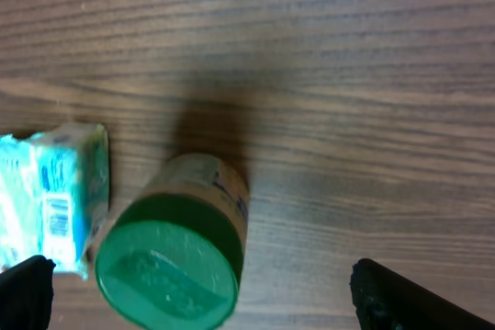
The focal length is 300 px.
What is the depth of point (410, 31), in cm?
15.1
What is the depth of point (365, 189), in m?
0.185
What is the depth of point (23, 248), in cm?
22.3
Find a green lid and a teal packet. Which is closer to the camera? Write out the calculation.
Green lid: at (170, 253), depth ≈ 12.3 cm
Teal packet: at (38, 177), depth ≈ 16.1 cm
Depths: 12.3 < 16.1
Closer to the camera: green lid
